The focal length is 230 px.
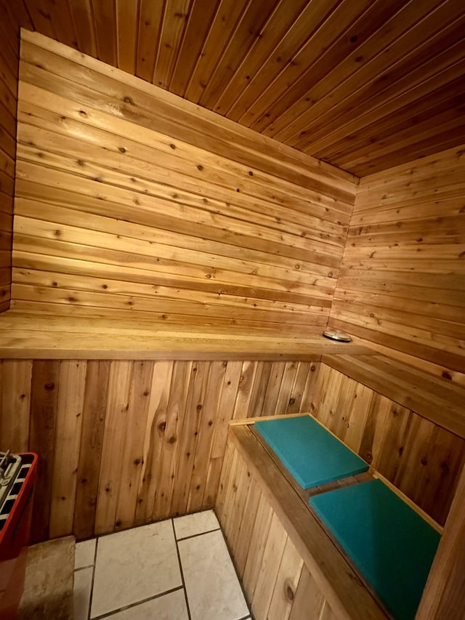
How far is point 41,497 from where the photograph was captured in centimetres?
119

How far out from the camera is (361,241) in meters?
2.12

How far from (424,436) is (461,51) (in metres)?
1.79

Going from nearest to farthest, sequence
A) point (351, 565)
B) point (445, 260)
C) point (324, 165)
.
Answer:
point (351, 565) → point (445, 260) → point (324, 165)

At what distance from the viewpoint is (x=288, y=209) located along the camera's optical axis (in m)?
1.95

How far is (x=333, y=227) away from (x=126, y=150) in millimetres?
1805

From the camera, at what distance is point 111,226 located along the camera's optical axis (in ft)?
4.82

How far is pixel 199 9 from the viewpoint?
39.6 inches

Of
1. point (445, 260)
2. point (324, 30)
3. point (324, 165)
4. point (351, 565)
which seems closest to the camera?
point (351, 565)

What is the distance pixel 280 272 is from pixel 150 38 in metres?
1.60

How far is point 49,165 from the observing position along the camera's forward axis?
1.30m

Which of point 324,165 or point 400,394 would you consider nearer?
point 400,394

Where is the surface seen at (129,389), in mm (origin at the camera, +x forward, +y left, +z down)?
(1219, 552, 425)

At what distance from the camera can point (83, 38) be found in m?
1.19

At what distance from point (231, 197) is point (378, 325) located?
1.61 metres

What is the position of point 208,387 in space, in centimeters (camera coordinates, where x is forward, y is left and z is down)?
(139, 15, 47)

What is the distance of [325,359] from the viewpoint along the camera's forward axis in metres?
1.67

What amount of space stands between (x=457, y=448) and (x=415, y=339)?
0.84 meters

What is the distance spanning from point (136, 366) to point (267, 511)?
972mm

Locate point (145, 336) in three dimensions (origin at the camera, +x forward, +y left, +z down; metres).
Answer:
(1.39, 0.53, 0.16)

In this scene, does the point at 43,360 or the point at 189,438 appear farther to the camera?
the point at 189,438

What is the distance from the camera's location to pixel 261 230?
188 cm
